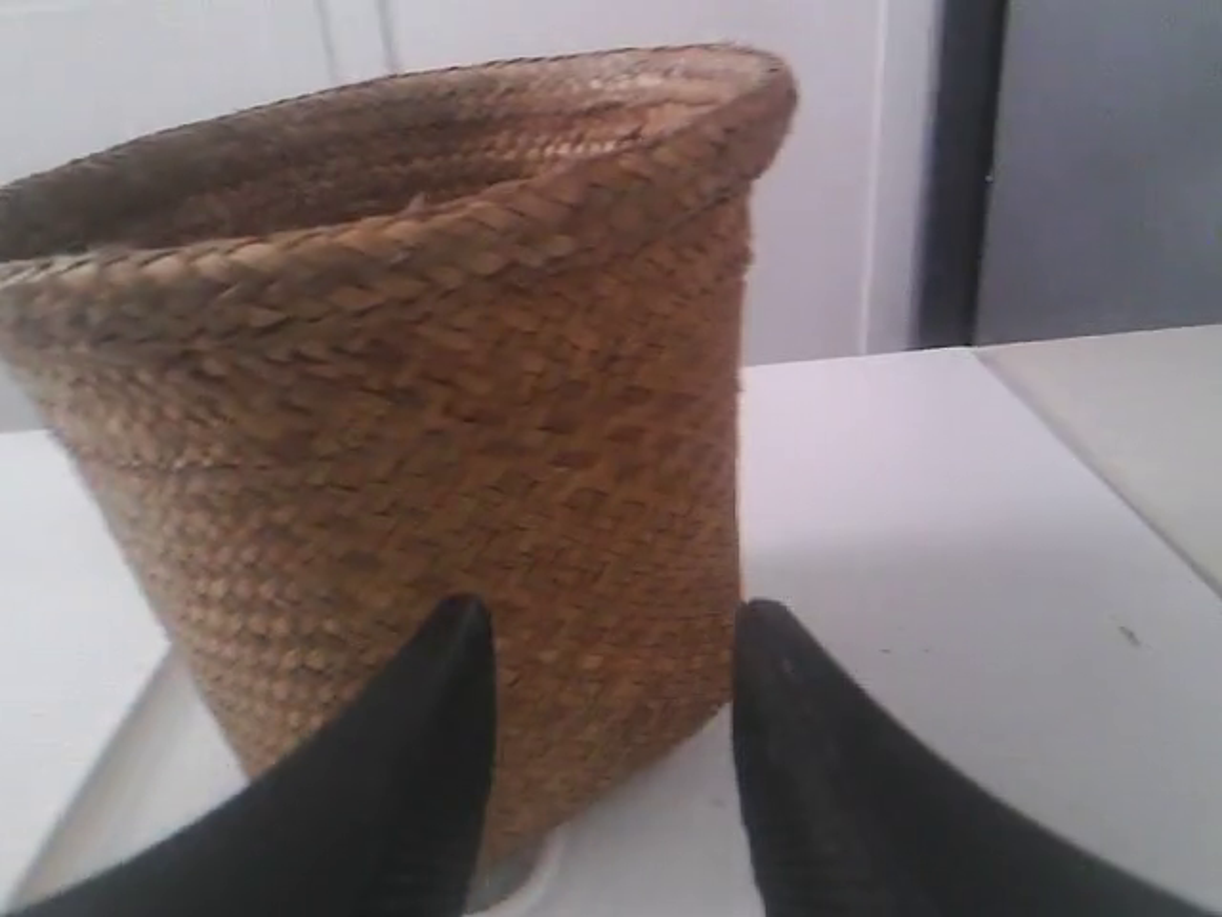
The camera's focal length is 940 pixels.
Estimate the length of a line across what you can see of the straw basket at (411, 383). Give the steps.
Real size ~ 18.6 cm
Opposite edges: (75, 461), (736, 461)
Size in pixels = 736 - 75 = 661 px
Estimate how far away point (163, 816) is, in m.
0.376
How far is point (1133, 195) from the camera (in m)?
0.941
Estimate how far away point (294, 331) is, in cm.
19.2
